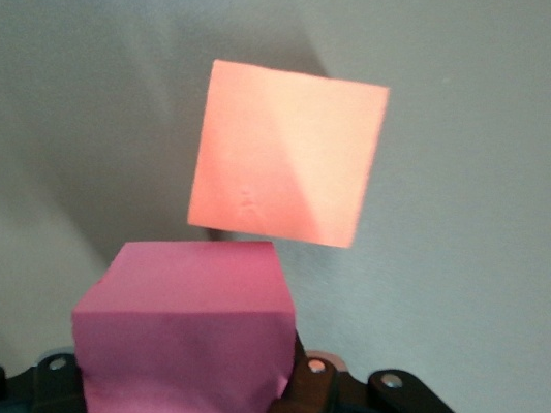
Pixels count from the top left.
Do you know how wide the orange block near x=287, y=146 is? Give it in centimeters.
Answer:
6.1 cm
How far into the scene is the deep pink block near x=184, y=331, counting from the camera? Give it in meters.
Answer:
0.107 m
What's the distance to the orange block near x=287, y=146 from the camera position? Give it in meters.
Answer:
0.141 m
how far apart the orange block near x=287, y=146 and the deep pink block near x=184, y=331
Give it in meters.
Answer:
0.071 m
